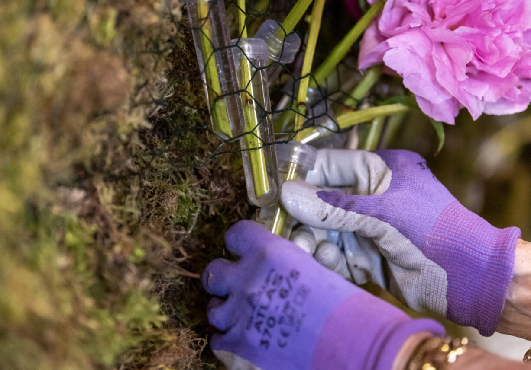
Compared to 150 mm, is the purple gardening glove at pixel (410, 232) wider?
A: No
B: Yes
=> A
What is the true length of the ribbed knit cuff at pixel (473, 266), not its size in pixels?
A: 89 mm
B: 58 mm
=> A
Find the distance between the green flower stem at pixel (253, 131) and the camera.
A: 631 mm
B: 322 mm
C: 164 mm
=> B
How far off is the ribbed knit cuff at pixel (473, 266) from whoever took this picture?
A: 310 mm
B: 194 mm
=> A
How far is the purple gardening glove at pixel (410, 232) to the green flower stem at pixel (253, 131)?
A: 37 mm
B: 83 mm
C: 55 mm
D: 126 mm
=> D
Give me the direct distance from the glass test tube at pixel (256, 122) to the ribbed knit cuff at pixel (473, 266).
A: 93 mm
B: 171 mm
=> B
